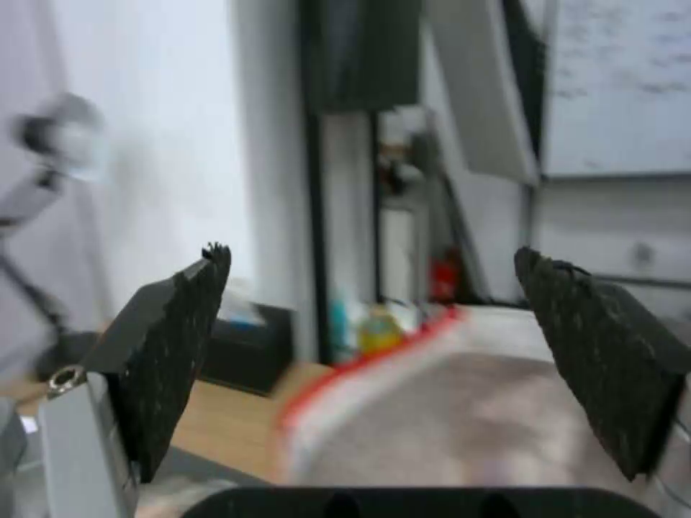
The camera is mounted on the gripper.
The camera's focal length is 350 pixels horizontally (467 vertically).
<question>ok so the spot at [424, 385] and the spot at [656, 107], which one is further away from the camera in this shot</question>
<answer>spot at [656, 107]</answer>
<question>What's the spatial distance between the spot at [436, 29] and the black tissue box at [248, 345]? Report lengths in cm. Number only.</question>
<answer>139.3</answer>
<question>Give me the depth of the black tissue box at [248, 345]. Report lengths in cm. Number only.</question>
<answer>68.0</answer>
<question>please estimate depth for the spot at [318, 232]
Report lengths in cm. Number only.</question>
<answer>84.1</answer>
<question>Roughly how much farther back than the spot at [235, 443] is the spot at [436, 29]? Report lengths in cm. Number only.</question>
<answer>95.3</answer>
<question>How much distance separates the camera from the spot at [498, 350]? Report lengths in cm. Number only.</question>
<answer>26.2</answer>
